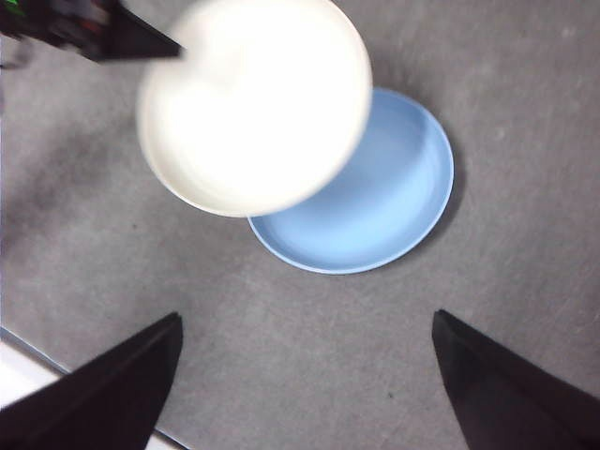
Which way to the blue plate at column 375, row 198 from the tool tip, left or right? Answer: right
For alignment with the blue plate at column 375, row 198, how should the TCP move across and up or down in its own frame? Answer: right by 6.5cm; down by 5.1cm
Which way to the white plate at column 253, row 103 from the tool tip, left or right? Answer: left
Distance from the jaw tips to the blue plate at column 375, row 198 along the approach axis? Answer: about 28.1cm
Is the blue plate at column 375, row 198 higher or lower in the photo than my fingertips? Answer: higher
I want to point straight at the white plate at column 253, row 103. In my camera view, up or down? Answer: up
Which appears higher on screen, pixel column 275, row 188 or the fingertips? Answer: pixel column 275, row 188
